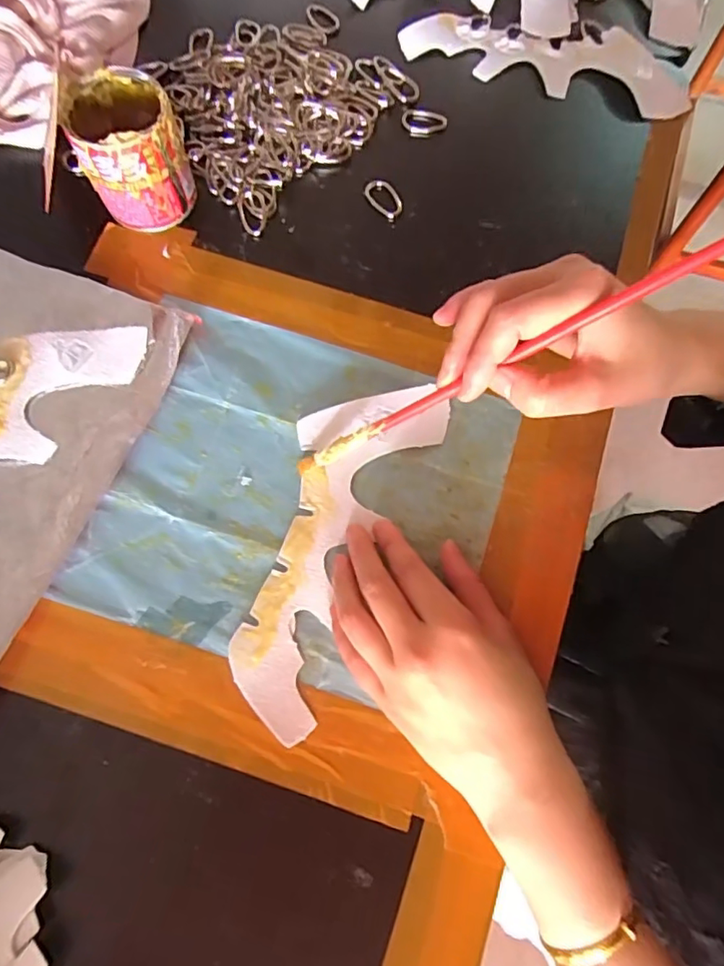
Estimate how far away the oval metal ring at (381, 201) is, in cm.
40.1
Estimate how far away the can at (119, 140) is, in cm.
36.5
